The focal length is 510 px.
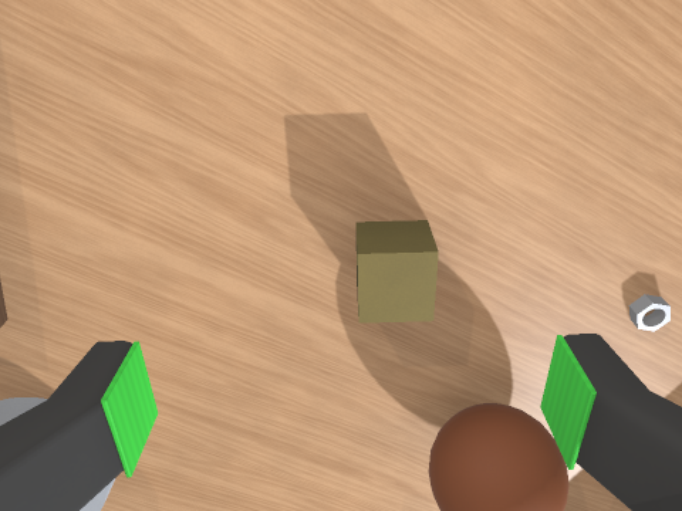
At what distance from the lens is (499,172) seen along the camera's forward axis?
0.586ft

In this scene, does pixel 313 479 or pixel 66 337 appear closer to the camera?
pixel 66 337

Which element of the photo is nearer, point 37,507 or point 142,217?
point 37,507

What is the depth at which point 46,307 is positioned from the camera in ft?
0.680

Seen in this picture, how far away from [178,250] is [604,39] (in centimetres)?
16.3

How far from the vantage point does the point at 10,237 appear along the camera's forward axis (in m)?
0.192

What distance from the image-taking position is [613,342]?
21.6cm

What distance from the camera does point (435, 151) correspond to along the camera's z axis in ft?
0.573

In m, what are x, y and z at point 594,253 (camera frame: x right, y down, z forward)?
(0.098, -0.001, 0.195)

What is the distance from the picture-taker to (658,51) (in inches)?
6.24

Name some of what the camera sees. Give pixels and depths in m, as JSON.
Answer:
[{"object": "ball", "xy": [496, 463], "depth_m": 0.191}, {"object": "block", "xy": [395, 271], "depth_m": 0.170}, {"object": "nut", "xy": [652, 318], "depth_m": 0.207}]

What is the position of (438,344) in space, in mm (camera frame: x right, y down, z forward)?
(42, 38, 217)

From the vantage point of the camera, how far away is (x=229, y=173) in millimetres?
179

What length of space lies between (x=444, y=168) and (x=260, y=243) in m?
0.073

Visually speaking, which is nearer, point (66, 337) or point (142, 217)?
point (142, 217)

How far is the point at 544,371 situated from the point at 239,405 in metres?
0.139

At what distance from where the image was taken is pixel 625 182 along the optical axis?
180 mm

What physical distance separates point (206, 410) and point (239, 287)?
0.071 metres
